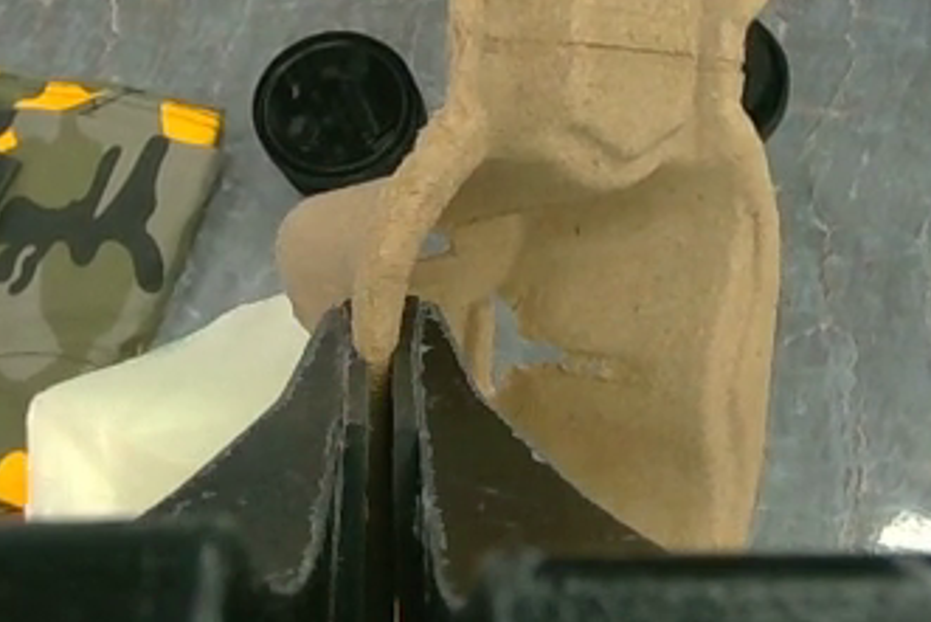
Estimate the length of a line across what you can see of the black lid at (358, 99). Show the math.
True size ≈ 8.9 cm
Edge pixels: (264, 147), (410, 74)
Apparent size = √((410 - 264)² + (147 - 74)²) = 163 px
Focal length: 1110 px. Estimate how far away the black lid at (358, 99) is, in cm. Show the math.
Depth = focal length × true size / apparent size = 1110 × 8.9 / 163 = 60.6 cm
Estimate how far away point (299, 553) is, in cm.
7.1
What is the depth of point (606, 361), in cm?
19.5
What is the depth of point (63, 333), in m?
0.594
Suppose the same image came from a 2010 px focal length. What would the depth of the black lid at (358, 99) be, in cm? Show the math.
Depth = focal length × true size / apparent size = 2010 × 8.9 / 163 = 109.7 cm
